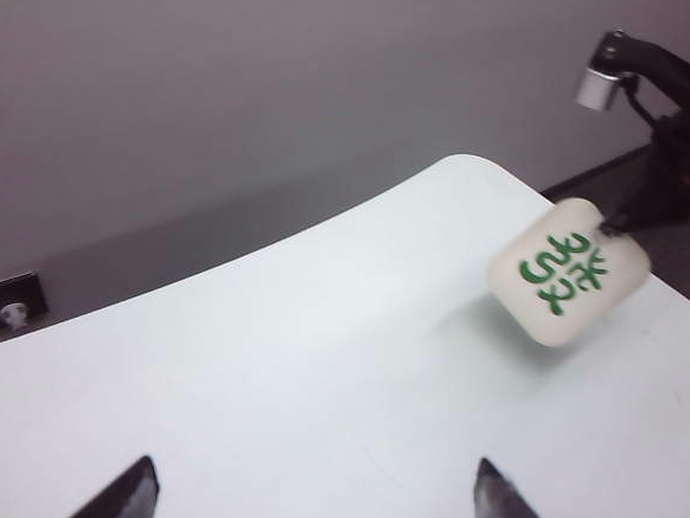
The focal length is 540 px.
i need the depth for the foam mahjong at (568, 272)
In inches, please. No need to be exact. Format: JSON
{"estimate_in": 15}

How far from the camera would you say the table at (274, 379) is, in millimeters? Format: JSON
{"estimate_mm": 402}

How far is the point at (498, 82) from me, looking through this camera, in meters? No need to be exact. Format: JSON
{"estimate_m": 1.14}

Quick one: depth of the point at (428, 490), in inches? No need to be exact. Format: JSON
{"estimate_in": 14}

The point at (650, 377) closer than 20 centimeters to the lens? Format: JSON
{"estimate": false}

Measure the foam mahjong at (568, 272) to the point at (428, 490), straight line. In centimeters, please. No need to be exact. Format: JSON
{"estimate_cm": 18}

